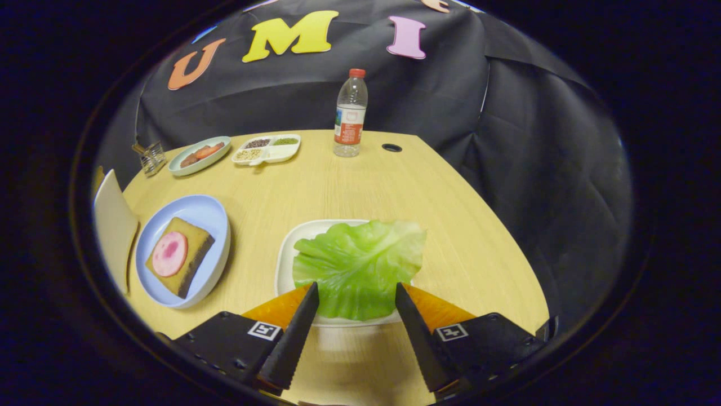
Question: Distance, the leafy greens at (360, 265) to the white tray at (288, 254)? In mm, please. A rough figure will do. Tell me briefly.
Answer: My estimate is 93 millimeters.

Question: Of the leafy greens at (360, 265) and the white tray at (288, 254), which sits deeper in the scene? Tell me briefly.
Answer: It would be the white tray.

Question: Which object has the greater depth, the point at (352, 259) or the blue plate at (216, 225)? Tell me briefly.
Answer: The blue plate at (216, 225) lies farther out.

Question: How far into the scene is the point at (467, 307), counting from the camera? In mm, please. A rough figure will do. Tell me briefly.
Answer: The depth is 150 millimeters.

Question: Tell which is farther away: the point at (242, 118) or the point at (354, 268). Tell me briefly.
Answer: The point at (242, 118), I'd say.

